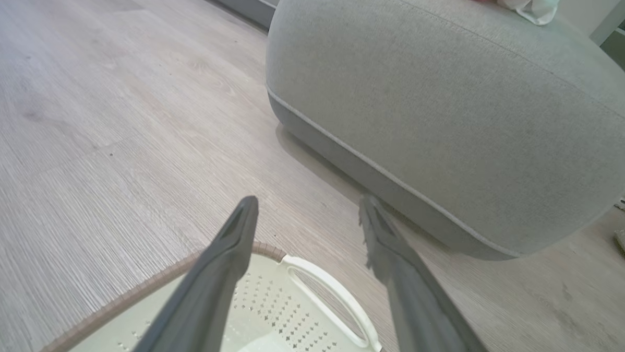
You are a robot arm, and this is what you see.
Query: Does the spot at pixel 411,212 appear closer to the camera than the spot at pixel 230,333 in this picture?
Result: no
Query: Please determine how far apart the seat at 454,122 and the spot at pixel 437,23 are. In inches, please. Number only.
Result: 5
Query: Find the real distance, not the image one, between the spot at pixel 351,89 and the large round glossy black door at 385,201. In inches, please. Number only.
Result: large round glossy black door not visible
